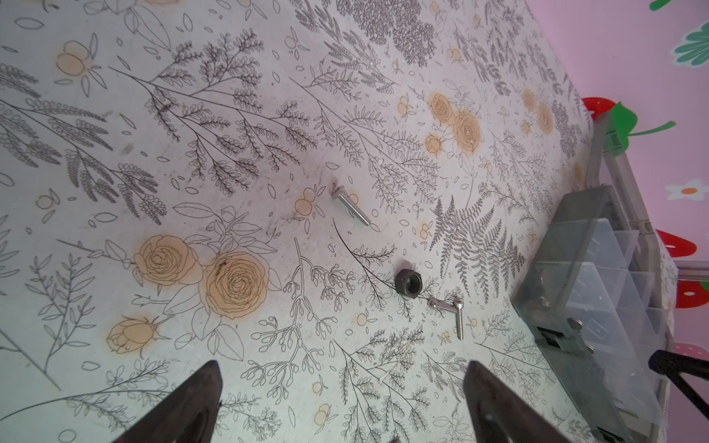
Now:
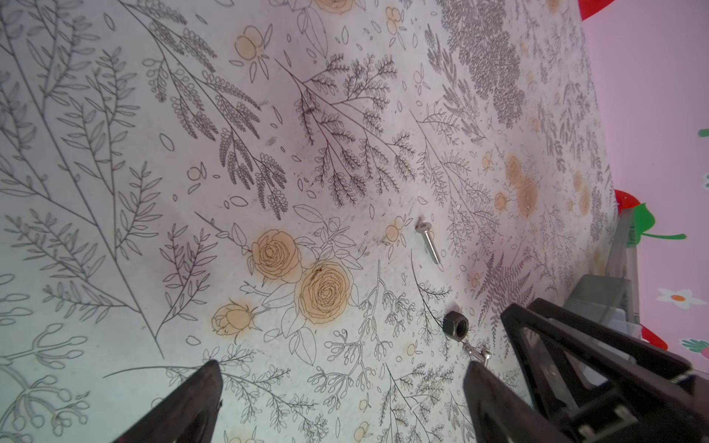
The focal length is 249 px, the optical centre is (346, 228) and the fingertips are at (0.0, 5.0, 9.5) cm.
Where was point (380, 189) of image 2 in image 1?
[276, 166]
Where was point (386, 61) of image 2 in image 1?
[245, 35]
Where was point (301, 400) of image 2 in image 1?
[239, 398]
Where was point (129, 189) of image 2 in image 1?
out of view
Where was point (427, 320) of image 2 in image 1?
[374, 286]
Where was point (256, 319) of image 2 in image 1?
[161, 329]
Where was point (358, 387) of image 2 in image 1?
[306, 371]
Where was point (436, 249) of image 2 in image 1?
[363, 211]
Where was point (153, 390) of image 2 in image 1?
[57, 423]
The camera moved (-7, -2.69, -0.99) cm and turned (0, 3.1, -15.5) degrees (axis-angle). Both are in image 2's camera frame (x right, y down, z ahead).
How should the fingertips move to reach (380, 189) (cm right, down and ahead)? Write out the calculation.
In image 1: (276, 166)
Lens distortion: small
Corrected for the turn = (276, 166) rotated by (0, -3.1, 15.5) degrees = (281, 147)
Disparity in x = 281 - 380 = -99 px
Pixels from centre = 281 - 346 = -65 px
Depth = (focal length · move right - pixels from centre · move ahead) / disparity = (249 · (-7) - (-65) · (-0.99)) / (-99) = (-1743 - 64.35) / (-99) = -1807.35 / (-99) = 18.3 cm
Right of the camera ≈ 2.5 cm
Down from the camera ≈ -2.7 cm
Offset = (right, down, depth) - fingertips = (2.5, -2.7, 18.3) - (0.0, 5.0, 9.5) = (2.5, -7.7, 8.8) cm
If I closed now, would that point be between the fingertips? no
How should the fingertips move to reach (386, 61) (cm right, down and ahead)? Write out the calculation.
In image 1: (245, 35)
Lens distortion: small
Corrected for the turn = (245, 35) rotated by (0, -3.1, 15.5) degrees = (286, 9)
Disparity in x = 286 - 386 = -100 px
Pixels from centre = 286 - 346 = -60 px
Depth = (focal length · move right - pixels from centre · move ahead) / disparity = (249 · (-7) - (-60) · (-0.99)) / (-100) = (-1743 - 59.4) / (-100) = -1802.4 / (-100) = 18.0 cm
Right of the camera ≈ 2.9 cm
Down from the camera ≈ -11.4 cm
Offset = (right, down, depth) - fingertips = (2.9, -11.4, 18.0) - (0.0, 5.0, 9.5) = (2.9, -16.4, 8.5) cm
If I closed now, would that point be between the fingertips? no
